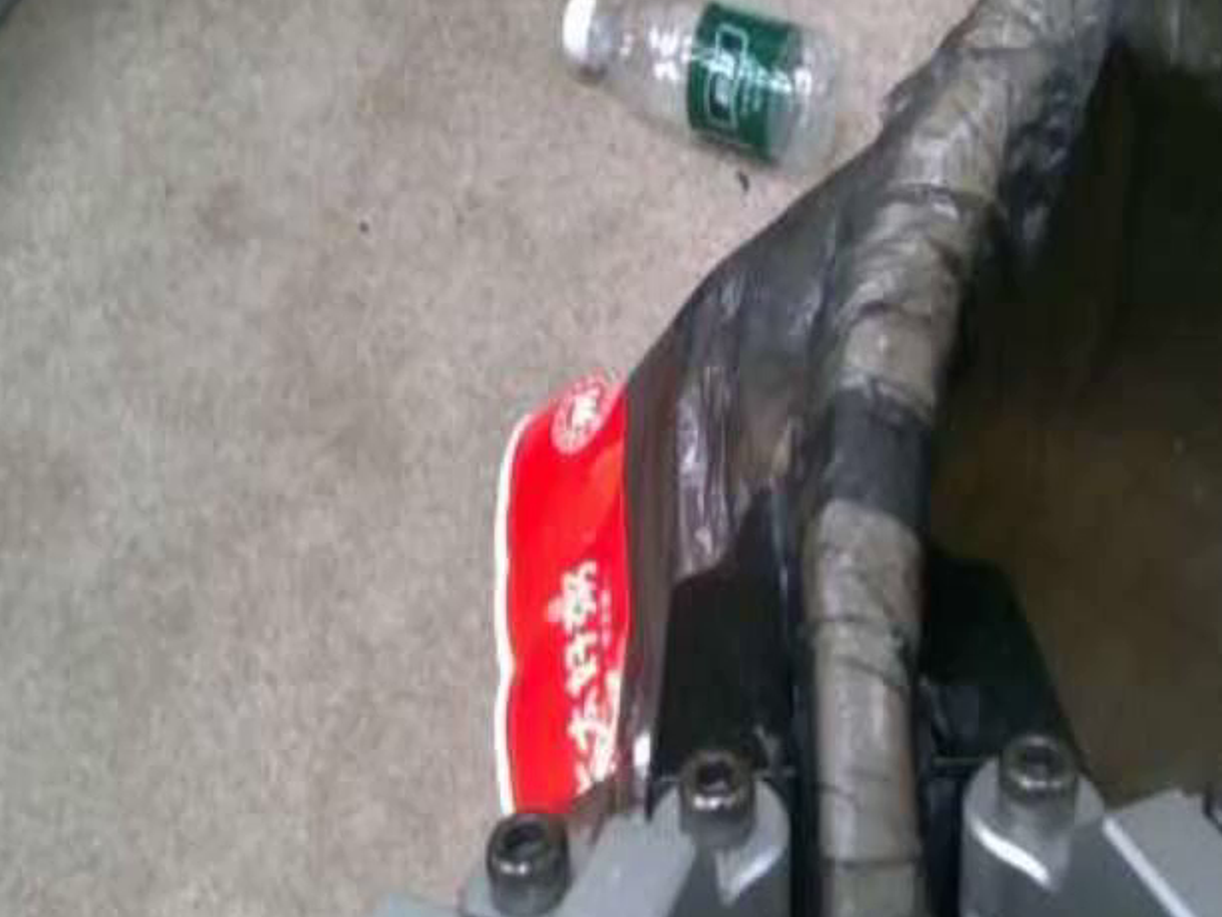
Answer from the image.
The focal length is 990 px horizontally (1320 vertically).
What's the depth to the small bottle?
approximately 22.7 in

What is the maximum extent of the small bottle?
approximately 6.8 in

